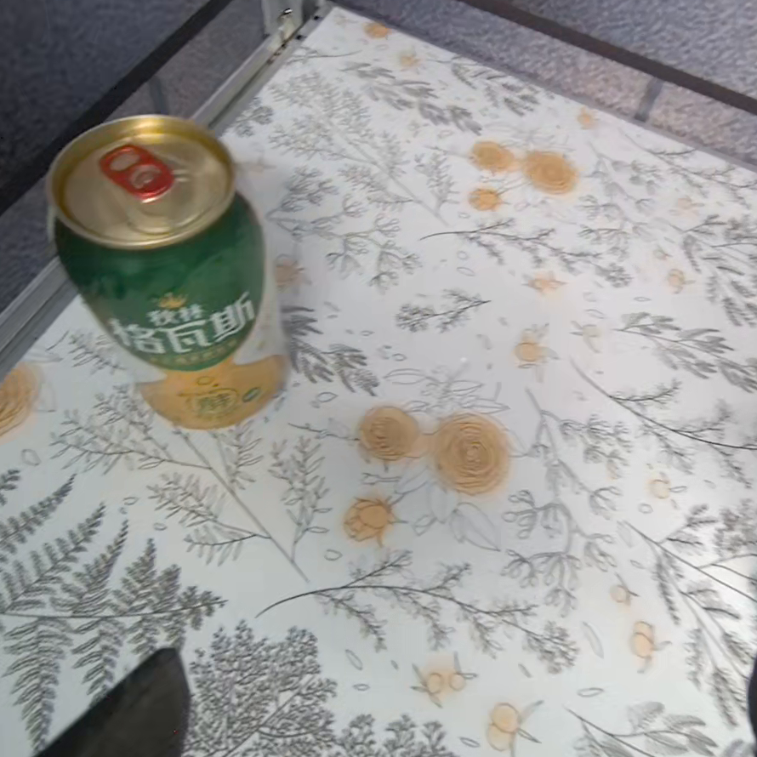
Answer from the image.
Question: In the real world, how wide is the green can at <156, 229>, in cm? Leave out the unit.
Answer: 5.8

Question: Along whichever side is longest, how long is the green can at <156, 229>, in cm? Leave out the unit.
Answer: 11.6

